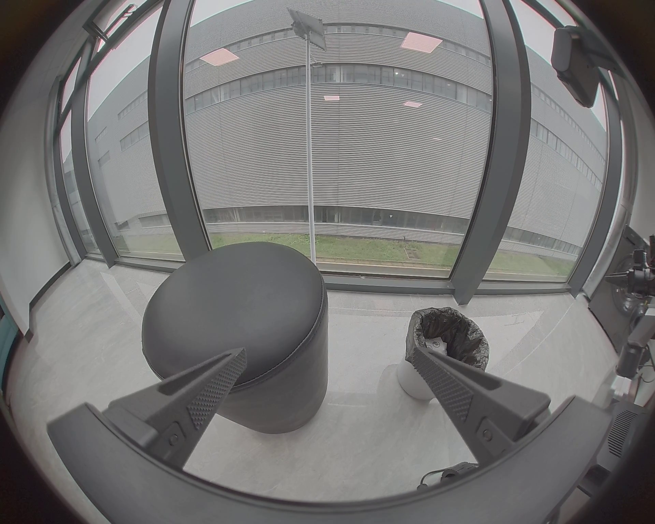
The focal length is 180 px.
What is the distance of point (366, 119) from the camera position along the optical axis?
1.648 feet

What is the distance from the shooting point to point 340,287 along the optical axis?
34.28 inches

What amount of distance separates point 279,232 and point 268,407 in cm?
69.5

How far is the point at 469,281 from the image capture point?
2.288 feet

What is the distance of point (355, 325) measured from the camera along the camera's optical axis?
71.0cm

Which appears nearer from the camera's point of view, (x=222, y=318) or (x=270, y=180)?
(x=222, y=318)

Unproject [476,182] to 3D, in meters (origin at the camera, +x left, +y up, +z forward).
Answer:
(-0.619, 0.341, 0.569)

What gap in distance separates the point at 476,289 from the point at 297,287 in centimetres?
89.3

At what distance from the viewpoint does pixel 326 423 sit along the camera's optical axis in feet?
1.374

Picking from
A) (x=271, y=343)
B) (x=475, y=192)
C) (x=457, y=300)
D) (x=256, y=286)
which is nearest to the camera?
(x=271, y=343)

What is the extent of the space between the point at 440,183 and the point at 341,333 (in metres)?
0.721

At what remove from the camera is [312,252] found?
0.848m

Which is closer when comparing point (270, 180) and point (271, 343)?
point (271, 343)

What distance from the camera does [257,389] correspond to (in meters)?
0.184

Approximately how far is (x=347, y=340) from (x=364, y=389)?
195mm

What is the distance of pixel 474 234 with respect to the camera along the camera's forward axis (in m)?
0.649

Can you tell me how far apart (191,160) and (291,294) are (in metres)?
0.823

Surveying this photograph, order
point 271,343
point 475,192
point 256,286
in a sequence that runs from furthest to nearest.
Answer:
point 475,192
point 256,286
point 271,343

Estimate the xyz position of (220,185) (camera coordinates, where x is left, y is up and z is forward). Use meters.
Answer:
(0.471, 0.344, 0.669)

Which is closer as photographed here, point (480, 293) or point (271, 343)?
point (271, 343)

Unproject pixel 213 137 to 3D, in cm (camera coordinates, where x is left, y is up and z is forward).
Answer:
(46.8, 51.4, 54.7)

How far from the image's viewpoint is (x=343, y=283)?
86.2cm

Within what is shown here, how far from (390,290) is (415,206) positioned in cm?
41.8
